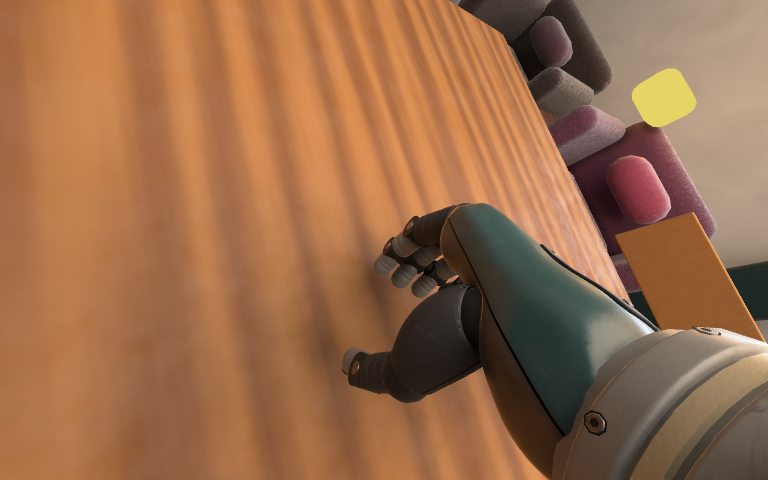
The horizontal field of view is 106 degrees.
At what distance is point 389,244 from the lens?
7.81 inches

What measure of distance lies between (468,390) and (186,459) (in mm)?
197

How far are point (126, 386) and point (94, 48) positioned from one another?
0.627 feet

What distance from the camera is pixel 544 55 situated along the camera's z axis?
1.691 m

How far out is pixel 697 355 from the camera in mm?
52

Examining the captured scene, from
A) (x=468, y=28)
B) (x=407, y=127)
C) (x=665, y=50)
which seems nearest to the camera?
(x=407, y=127)

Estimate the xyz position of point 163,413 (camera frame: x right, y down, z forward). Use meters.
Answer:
(-0.103, 0.081, 0.135)

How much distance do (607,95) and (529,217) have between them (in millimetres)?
2924

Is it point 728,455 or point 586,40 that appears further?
point 586,40

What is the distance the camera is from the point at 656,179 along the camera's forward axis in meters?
1.372

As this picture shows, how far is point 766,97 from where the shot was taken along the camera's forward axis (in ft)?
6.112

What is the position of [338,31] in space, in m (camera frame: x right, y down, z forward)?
(-0.049, -0.224, 0.311)

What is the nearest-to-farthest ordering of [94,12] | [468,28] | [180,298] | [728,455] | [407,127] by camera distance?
[728,455]
[180,298]
[94,12]
[407,127]
[468,28]

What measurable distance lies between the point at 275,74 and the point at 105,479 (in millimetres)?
267

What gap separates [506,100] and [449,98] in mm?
188

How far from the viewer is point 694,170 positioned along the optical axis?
2.143m

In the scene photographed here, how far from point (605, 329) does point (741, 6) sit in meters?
3.307

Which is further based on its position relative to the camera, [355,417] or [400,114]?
[400,114]

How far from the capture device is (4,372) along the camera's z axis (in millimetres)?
114

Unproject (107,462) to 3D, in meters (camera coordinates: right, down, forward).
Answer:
(-0.115, 0.092, 0.120)

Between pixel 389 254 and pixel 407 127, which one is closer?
pixel 389 254

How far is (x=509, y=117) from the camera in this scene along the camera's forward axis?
505 mm

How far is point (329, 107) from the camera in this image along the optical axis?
0.867 ft
